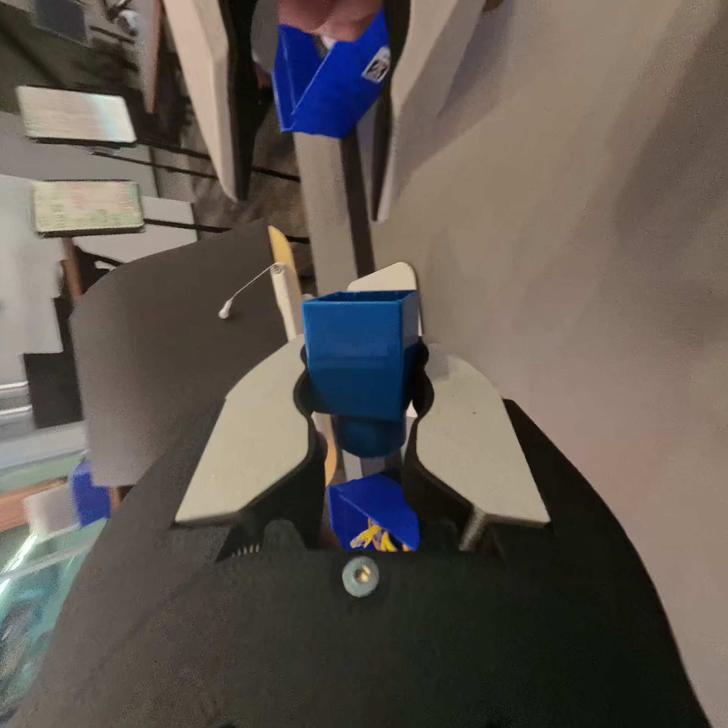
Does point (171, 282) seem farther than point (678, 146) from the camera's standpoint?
Yes

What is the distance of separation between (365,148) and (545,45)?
0.25m

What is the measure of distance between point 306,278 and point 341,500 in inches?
72.53

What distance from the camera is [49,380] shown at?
1.28 meters

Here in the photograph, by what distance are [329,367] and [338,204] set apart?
520 mm

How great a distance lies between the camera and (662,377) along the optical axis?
241mm

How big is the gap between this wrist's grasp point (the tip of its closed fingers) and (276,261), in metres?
0.28

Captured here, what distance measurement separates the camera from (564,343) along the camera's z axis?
29.1cm

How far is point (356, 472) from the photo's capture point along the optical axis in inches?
24.26

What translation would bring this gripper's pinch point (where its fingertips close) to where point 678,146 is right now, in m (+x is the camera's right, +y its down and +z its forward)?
(0.222, -0.144, 0.073)

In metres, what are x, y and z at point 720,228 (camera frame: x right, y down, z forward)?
(0.242, -0.092, 0.207)

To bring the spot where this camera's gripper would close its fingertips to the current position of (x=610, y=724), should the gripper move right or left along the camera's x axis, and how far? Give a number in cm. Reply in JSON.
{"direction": "right", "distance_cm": 2.9}

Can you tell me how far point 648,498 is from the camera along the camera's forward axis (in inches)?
10.21

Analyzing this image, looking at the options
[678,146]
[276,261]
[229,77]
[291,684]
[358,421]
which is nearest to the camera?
[291,684]

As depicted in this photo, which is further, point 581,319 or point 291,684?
point 581,319

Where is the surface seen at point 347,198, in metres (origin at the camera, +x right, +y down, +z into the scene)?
(-0.028, -0.277, 0.511)

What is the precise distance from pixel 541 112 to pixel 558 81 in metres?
0.02

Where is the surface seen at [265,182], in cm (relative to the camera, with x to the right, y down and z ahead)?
(-77.7, -144.1, 242.1)

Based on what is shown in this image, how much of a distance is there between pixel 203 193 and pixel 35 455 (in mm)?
3300

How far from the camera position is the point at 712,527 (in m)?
0.23

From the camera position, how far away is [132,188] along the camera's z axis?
1.20 meters

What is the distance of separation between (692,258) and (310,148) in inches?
23.31

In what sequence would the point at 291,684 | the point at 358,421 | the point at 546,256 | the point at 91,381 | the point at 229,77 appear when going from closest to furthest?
1. the point at 291,684
2. the point at 229,77
3. the point at 358,421
4. the point at 546,256
5. the point at 91,381

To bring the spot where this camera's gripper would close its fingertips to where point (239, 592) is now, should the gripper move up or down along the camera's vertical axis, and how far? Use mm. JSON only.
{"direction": "down", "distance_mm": 46}

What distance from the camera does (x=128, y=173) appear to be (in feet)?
16.02

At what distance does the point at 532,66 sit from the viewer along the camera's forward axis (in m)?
0.28

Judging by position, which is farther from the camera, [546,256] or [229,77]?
[546,256]
